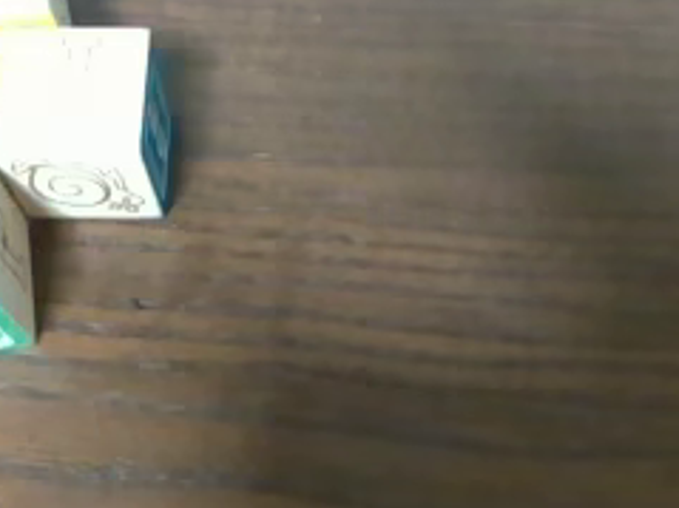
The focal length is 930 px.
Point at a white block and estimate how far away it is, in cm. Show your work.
Location: (78, 123)
Edge pixels: (79, 29), (79, 217)
Span in the image = 217 - 29 = 188 px
Real span ≈ 3.9 cm
Distance = focal length * real span / span in the image = 930 * 3.9 / 188 = 19.3 cm
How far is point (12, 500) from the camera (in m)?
0.19
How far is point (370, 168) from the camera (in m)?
0.21
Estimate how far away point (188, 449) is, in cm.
19.1
